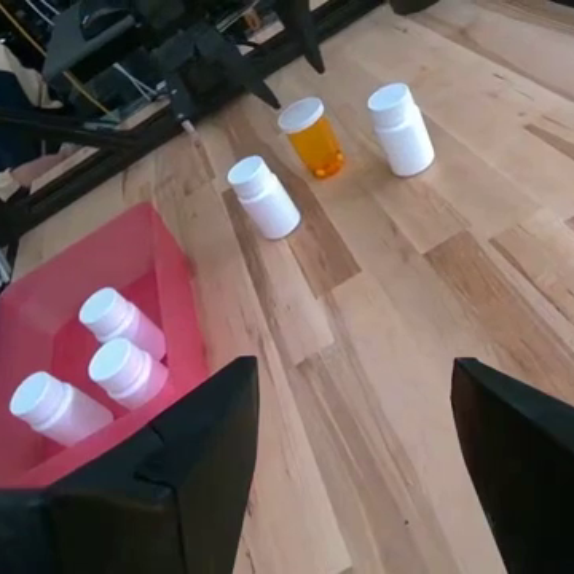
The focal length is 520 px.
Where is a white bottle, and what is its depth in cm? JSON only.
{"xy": [397, 120], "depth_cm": 42.0}
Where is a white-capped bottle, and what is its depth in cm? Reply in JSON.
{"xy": [115, 319], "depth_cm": 40.7}
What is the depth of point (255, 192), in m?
0.448
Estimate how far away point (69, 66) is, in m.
1.139
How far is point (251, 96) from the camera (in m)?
0.728
